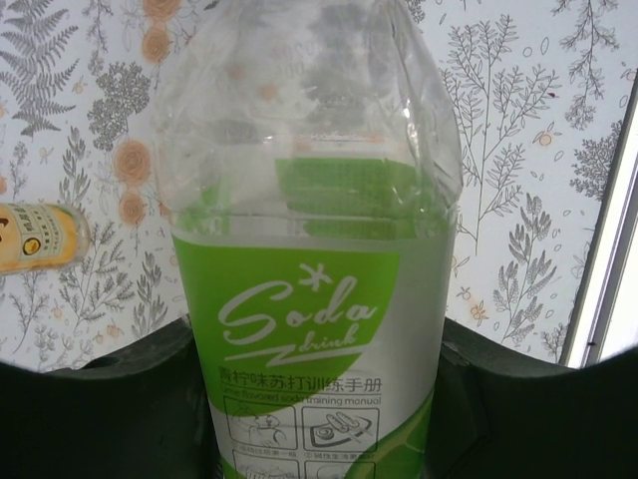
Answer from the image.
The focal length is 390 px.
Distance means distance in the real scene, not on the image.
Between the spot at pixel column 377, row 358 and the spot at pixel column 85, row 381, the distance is 5 centimeters.
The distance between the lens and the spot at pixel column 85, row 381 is 5 centimeters.
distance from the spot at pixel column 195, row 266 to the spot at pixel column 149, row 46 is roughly 35 centimeters
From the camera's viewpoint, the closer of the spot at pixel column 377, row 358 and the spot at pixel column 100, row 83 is the spot at pixel column 377, row 358.
